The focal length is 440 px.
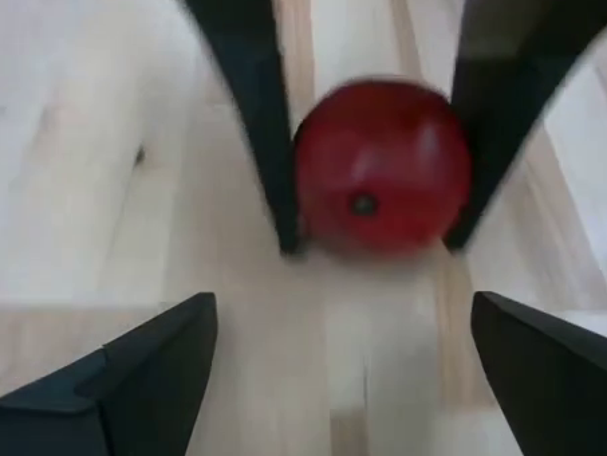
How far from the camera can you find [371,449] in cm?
10.2

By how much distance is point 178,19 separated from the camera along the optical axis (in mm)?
176

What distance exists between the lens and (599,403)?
0.066 meters

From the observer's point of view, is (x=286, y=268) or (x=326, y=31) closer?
(x=286, y=268)

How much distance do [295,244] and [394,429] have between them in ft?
0.176

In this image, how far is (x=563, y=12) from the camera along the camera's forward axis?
8.3 centimetres

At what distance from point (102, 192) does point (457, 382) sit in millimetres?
115

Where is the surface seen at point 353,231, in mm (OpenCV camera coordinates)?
(12, 1, 105)

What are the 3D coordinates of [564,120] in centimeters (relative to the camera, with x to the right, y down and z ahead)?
(10.3, -4.3, 16.9)

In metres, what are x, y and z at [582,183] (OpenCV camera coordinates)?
(0.100, -0.016, 0.153)

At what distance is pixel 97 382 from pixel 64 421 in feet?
0.041

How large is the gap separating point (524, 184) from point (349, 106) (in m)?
0.084

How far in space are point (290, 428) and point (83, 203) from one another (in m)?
0.087

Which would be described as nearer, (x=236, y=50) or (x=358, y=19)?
(x=236, y=50)

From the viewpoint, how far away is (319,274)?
125mm

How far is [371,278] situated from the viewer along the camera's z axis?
4.95 inches

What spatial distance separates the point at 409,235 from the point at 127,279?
7.6 centimetres

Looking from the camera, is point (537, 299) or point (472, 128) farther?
point (537, 299)

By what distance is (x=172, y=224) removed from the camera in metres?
0.128

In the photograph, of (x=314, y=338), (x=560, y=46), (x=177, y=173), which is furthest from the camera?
(x=177, y=173)

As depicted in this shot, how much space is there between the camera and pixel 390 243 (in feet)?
0.347

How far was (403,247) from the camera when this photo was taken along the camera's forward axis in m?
0.108

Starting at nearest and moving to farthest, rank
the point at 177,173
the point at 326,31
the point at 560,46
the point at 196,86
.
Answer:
the point at 560,46
the point at 177,173
the point at 196,86
the point at 326,31
